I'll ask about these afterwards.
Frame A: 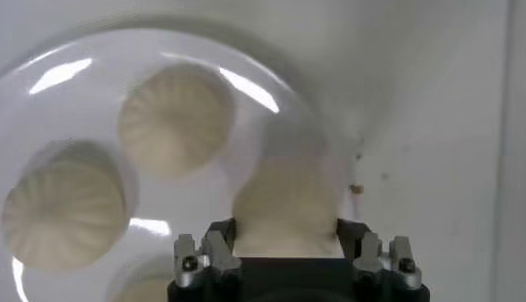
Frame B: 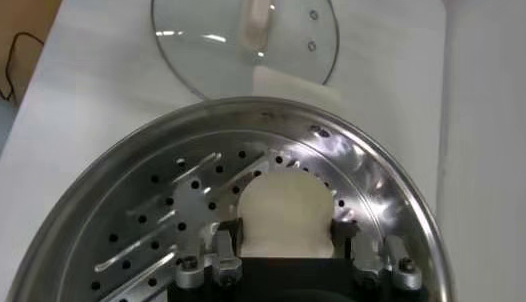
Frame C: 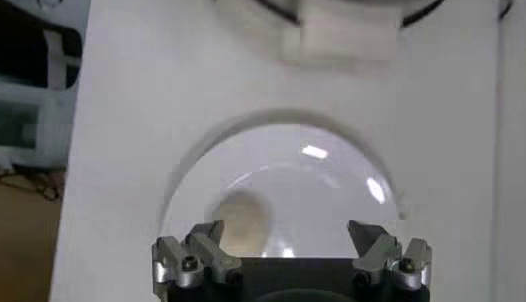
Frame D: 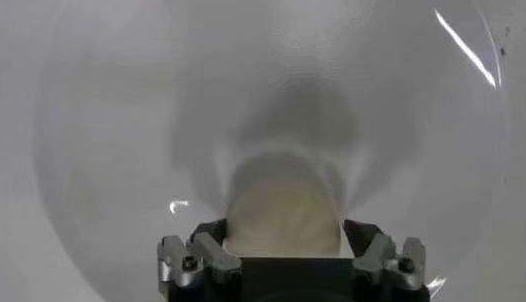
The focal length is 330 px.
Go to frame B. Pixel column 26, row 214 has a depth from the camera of 374 mm.
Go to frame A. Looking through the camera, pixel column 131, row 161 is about 278 mm away.
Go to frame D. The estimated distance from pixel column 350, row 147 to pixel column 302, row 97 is 51 mm.
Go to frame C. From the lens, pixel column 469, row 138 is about 475 mm away.
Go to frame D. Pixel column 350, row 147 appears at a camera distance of 239 mm.
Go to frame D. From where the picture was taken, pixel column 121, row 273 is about 229 mm away.
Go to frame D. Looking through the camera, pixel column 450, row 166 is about 247 mm away.
